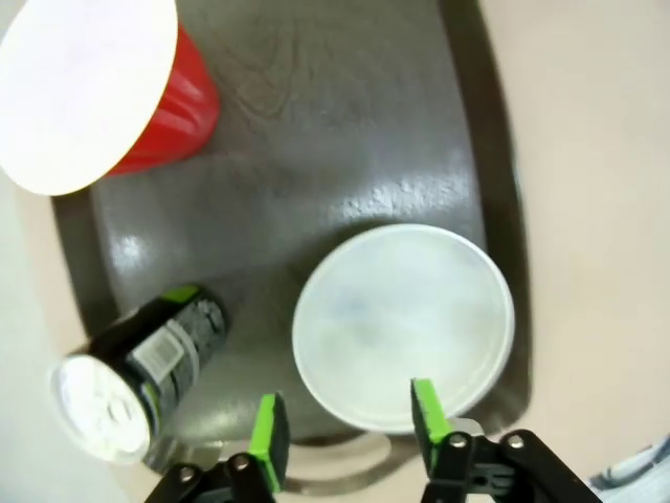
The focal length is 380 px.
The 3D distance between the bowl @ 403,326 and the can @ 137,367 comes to 6 in.
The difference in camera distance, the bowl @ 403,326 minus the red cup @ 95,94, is 5 in.
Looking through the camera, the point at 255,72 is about 8 in away.
